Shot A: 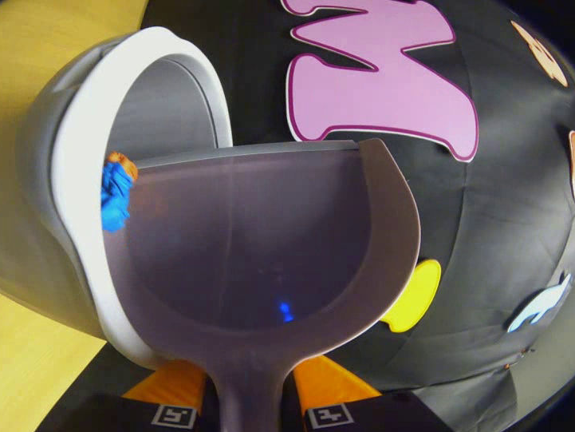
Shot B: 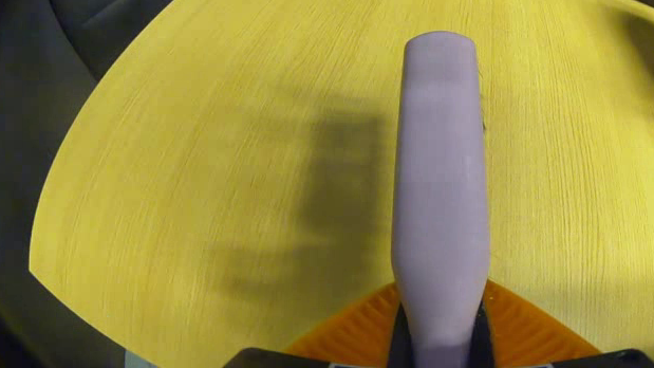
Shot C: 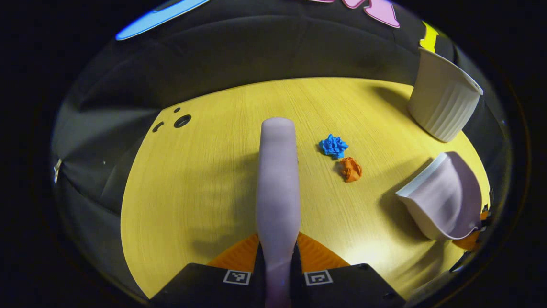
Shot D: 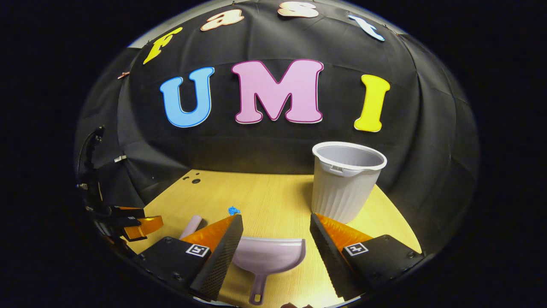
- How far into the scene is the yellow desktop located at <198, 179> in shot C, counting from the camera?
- 9.0 in
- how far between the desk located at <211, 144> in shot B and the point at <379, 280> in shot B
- 7.2 in
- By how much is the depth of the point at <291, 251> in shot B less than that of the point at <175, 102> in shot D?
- 10.1 in
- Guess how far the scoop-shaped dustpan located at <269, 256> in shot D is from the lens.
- 10.8 in
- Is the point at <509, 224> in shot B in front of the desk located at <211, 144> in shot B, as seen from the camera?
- yep
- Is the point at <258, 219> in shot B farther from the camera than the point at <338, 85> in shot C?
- nope
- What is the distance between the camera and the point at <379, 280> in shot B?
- 8.6 in
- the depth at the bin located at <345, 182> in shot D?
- 11.6 in
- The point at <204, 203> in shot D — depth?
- 19.3 in
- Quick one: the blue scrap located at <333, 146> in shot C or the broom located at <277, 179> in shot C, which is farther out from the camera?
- the blue scrap
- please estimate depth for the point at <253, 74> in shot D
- 17.2 in
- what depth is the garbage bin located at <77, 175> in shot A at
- 2.2 in
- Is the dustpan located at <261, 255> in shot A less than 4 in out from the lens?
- nope
